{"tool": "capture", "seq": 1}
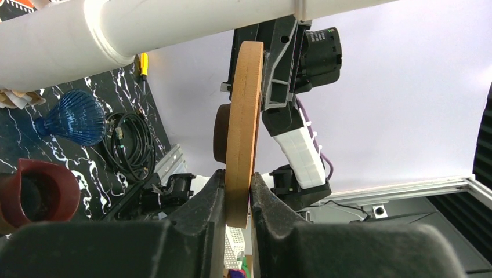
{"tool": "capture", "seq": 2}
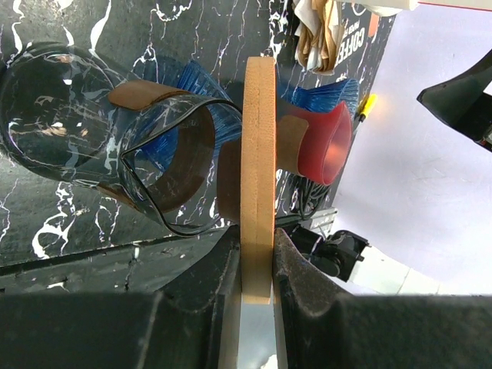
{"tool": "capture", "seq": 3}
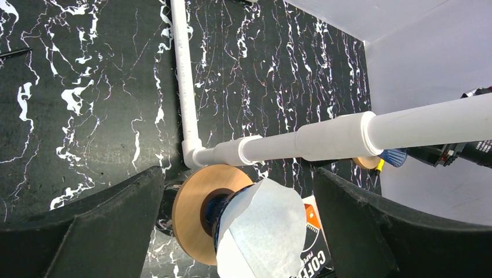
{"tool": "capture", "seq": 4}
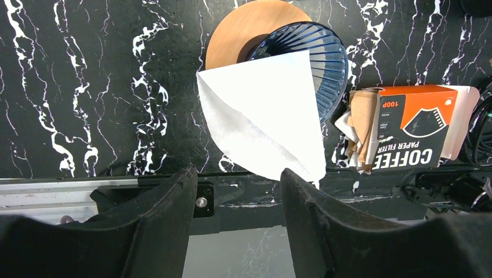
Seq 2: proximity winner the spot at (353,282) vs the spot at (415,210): spot at (353,282)
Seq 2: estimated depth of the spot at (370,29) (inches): 20.5
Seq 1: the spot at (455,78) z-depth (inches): 27.4
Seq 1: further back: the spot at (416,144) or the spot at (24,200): spot at (416,144)
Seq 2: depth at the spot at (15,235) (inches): 9.2
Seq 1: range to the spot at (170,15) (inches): 4.2
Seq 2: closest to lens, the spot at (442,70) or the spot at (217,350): spot at (217,350)
